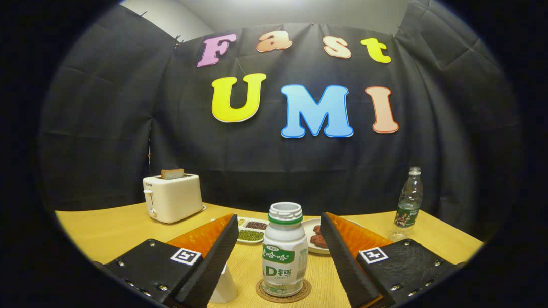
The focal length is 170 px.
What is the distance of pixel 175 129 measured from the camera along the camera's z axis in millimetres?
983

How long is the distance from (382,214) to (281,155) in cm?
56.6

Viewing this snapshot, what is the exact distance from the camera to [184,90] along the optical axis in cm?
99.9

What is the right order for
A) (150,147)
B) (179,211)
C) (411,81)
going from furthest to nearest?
1. (150,147)
2. (411,81)
3. (179,211)

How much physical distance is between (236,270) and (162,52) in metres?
1.700

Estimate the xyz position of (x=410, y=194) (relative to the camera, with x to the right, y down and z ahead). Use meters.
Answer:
(0.321, 0.113, 0.281)

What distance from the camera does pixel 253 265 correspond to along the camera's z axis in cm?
27.1

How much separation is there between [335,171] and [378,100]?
525 millimetres

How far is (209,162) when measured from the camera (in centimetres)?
91.7

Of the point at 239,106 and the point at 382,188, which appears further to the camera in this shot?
the point at 239,106

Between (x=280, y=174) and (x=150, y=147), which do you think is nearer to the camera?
(x=280, y=174)

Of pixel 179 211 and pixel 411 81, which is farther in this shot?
pixel 411 81

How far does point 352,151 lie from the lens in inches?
30.13

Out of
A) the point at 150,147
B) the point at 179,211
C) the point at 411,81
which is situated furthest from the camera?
the point at 150,147

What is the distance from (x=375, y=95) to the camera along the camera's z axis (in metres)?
0.753

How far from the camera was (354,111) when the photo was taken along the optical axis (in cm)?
77.5

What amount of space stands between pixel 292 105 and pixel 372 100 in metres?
0.456

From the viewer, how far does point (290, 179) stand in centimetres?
81.8

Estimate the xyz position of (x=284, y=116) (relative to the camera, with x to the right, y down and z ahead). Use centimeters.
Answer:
(5.3, -22.4, 84.5)

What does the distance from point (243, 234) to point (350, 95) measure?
880 millimetres

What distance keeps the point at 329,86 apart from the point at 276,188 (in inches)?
27.33

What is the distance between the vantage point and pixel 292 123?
0.833 metres

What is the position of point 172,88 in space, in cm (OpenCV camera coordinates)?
(-79.2, -57.3, 101.1)
